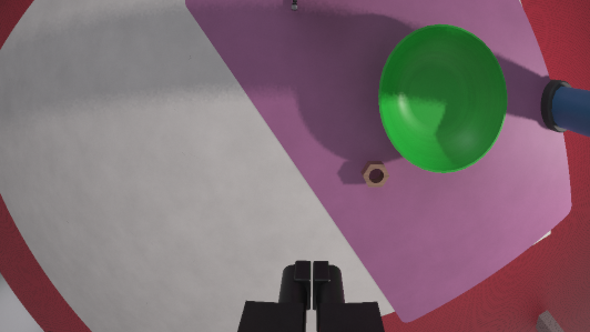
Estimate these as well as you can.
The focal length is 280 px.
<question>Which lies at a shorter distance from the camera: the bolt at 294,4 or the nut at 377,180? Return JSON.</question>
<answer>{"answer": "bolt"}</answer>
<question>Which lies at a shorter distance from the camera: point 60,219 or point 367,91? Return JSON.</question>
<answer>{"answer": "point 367,91"}</answer>
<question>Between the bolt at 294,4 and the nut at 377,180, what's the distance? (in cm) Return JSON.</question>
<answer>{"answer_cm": 25.4}</answer>
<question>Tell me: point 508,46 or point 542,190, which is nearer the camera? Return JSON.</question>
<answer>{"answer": "point 508,46"}</answer>
